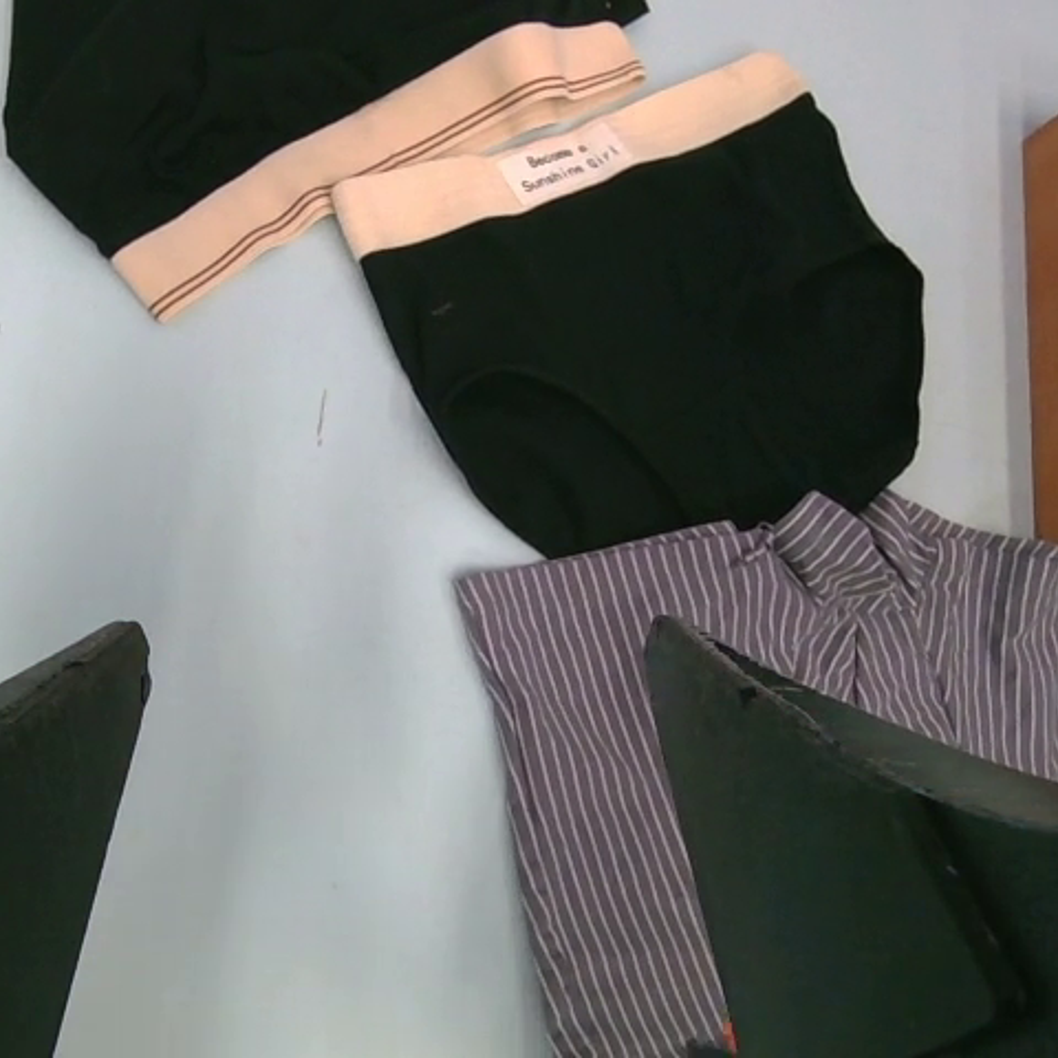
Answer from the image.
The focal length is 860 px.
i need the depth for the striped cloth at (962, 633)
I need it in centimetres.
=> 40.4cm
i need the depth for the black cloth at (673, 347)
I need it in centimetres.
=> 40.5cm
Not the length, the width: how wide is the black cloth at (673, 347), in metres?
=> 0.175m
